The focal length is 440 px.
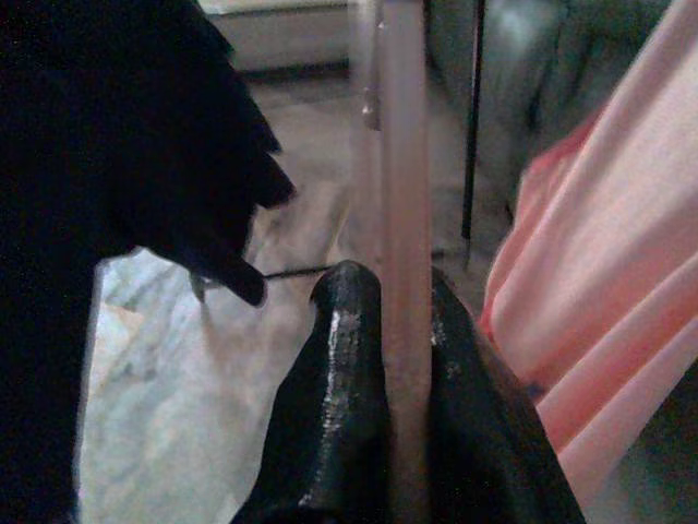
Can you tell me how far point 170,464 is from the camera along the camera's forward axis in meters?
0.707

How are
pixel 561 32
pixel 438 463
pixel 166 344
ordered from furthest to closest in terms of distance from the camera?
pixel 166 344, pixel 561 32, pixel 438 463

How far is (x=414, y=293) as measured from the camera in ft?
0.216

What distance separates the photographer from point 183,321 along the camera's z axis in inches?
34.01

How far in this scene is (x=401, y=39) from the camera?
70 mm

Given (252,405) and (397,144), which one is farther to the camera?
(252,405)

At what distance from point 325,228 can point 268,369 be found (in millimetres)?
342

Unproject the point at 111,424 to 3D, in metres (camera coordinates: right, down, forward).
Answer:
(-0.402, 0.279, 0.750)

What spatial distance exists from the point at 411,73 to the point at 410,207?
22mm

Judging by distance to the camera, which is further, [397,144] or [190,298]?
[190,298]

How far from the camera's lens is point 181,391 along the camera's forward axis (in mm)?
780

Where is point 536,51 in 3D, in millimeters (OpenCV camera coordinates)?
(300, -332, 704)

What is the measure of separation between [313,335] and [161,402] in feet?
2.644

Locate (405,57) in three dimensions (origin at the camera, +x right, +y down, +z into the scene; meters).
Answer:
(0.009, -0.032, 0.070)

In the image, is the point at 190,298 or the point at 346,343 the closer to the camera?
the point at 346,343

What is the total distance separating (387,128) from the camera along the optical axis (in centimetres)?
6.9

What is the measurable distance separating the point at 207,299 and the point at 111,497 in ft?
1.187

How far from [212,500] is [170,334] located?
313mm

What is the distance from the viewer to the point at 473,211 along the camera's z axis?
3.247 ft

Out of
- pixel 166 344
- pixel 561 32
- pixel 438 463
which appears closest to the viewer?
pixel 438 463

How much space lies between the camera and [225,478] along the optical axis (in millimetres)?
690

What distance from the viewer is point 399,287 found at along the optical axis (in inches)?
2.60
